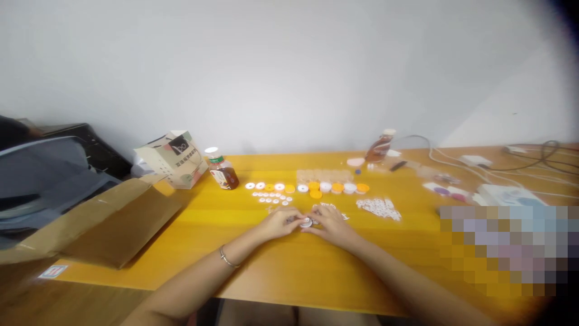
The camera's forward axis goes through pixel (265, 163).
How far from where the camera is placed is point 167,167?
45.2cm

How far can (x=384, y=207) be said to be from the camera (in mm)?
384

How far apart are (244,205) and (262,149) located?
3.180 feet

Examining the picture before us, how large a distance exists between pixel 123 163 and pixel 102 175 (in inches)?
31.45

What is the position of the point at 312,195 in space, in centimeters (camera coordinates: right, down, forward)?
(14.5, 13.0, 43.9)

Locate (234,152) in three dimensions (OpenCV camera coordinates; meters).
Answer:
(-0.297, -0.135, 1.331)

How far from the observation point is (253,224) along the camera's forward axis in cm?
38.6

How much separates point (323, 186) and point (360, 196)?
0.103 meters

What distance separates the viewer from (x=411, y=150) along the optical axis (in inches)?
24.60

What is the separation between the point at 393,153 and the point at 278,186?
1.778ft

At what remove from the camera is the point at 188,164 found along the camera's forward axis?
1.655 ft

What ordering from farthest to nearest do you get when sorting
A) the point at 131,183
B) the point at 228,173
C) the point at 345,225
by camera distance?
the point at 228,173
the point at 131,183
the point at 345,225

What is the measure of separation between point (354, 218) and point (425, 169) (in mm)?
399

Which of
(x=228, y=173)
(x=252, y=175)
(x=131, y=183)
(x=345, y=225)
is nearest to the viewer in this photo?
(x=345, y=225)

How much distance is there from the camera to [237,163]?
0.660 m

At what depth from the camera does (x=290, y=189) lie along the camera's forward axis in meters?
0.472

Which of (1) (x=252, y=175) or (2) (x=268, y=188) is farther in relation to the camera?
(1) (x=252, y=175)

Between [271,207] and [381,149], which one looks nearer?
[271,207]

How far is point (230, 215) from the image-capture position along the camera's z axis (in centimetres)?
41.4

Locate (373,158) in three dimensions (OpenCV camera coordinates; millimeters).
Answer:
(429, -24, 571)

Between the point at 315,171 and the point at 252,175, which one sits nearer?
the point at 315,171

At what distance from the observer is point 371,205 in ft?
1.284

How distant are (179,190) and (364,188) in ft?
2.051
